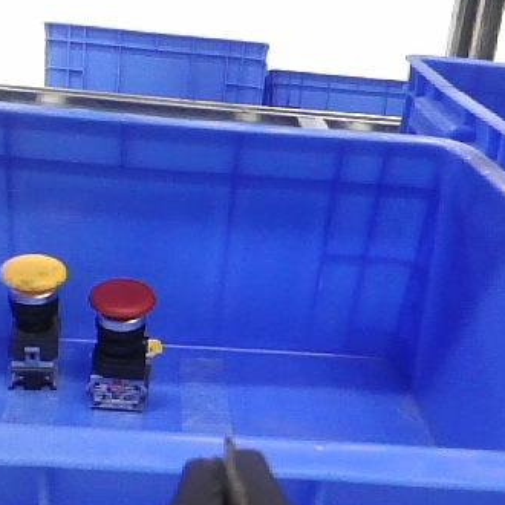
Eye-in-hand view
| the red cap width (real) | 3.8 cm |
| front-most of the blue crate located at (95, 58), the red cap | the red cap |
